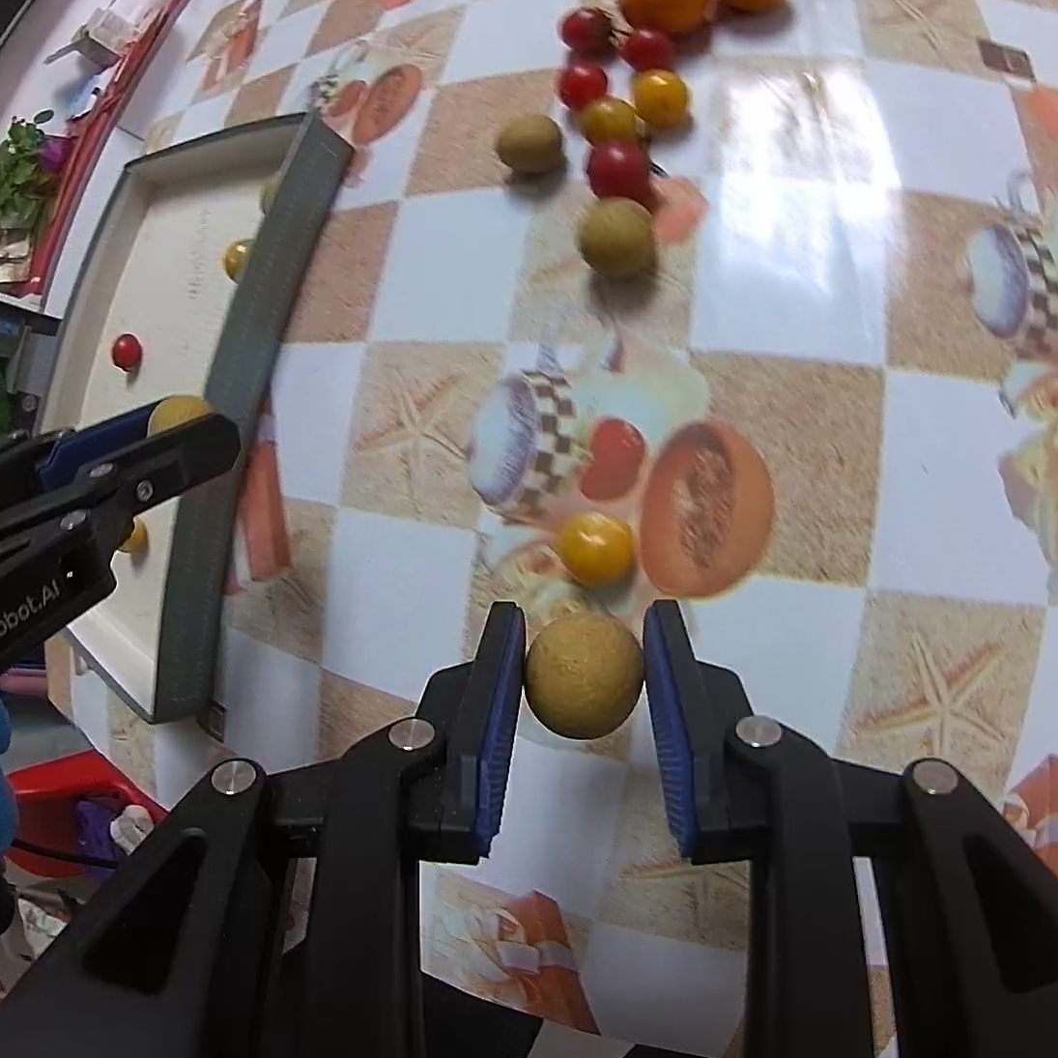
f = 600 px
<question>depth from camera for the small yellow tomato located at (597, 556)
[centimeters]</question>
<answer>about 16.8 cm</answer>
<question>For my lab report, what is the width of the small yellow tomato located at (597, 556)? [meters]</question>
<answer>about 0.022 m</answer>
